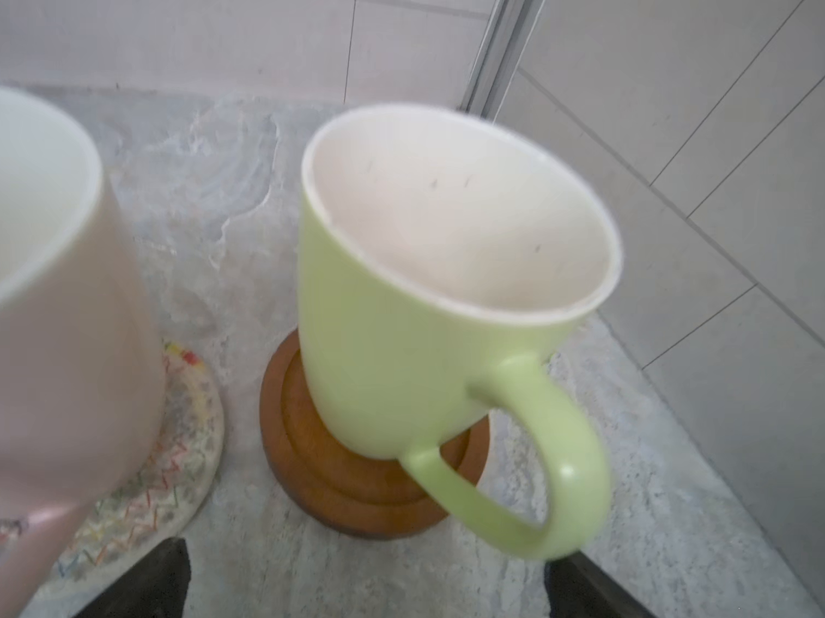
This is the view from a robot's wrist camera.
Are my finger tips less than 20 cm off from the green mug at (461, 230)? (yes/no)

yes

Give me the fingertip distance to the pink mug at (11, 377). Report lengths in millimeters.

83

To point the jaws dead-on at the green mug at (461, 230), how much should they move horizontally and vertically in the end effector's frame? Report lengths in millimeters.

right: 36 / up: 64

